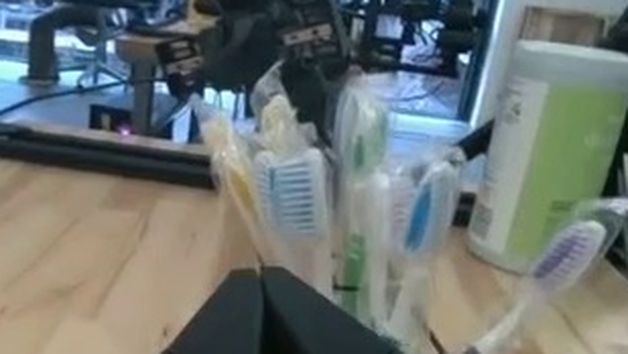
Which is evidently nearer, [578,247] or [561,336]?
[578,247]

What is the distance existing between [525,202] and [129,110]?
7.470 feet

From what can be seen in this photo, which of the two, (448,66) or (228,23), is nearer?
(228,23)

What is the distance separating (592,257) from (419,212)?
7.2 centimetres

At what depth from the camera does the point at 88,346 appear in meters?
0.423

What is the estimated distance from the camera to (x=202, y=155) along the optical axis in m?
0.818

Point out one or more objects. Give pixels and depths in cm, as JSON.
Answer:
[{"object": "toothbrushes", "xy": [297, 196], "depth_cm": 22.9}, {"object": "green cup", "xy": [545, 155], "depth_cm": 61.5}]

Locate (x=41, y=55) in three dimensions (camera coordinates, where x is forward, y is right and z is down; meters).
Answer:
(4.596, -2.004, -0.894)

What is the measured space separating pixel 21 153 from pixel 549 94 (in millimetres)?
577

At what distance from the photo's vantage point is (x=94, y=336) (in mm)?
435

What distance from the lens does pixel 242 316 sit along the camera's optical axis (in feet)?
0.279

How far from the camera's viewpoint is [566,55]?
592 mm

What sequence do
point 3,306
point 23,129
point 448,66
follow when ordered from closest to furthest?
point 3,306, point 23,129, point 448,66

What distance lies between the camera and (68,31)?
14.949 ft

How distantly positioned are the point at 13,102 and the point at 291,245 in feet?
15.330

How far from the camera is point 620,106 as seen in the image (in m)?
0.611

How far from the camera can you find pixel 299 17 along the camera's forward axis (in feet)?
1.927

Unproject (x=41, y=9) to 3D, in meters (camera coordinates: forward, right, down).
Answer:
(4.664, -2.034, -1.259)
